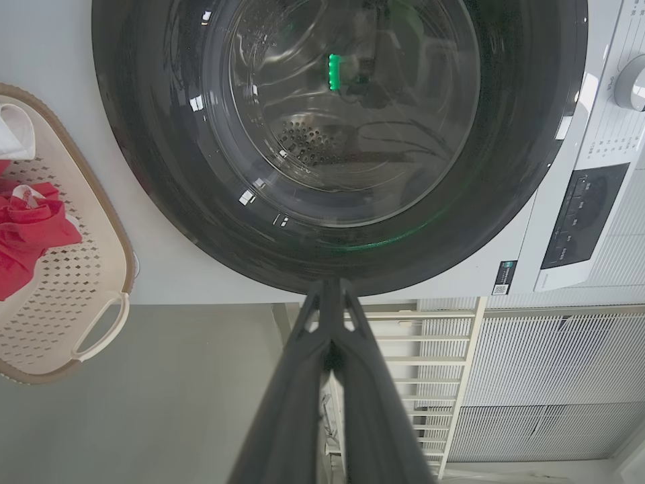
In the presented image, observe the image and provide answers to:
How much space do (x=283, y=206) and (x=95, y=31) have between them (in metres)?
0.279

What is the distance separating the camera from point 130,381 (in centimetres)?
68.4

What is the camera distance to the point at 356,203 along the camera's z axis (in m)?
0.464

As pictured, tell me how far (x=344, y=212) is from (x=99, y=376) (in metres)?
0.553

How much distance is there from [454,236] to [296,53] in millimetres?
287

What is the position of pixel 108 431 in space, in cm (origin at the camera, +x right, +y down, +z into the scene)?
(-41.8, 36.9, 61.2)

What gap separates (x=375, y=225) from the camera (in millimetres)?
463

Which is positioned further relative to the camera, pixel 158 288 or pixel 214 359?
pixel 214 359

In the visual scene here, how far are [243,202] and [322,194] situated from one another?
109 millimetres

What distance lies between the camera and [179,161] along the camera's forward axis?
39.5cm

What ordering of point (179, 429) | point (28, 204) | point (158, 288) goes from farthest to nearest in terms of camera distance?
point (179, 429)
point (158, 288)
point (28, 204)

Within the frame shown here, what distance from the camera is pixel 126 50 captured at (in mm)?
350

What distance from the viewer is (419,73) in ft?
1.229

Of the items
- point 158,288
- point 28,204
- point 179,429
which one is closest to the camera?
point 28,204

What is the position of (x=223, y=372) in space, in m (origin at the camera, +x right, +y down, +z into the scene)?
(-0.345, 0.457, 1.126)

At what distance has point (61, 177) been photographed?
402mm

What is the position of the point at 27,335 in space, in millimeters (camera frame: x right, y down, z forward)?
(-404, 128, 434)

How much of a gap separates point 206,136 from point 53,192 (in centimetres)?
19.3

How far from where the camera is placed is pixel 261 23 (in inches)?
14.16

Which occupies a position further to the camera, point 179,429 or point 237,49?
point 179,429

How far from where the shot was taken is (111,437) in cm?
62.2

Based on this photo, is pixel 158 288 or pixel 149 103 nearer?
pixel 149 103

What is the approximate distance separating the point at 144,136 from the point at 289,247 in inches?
8.83
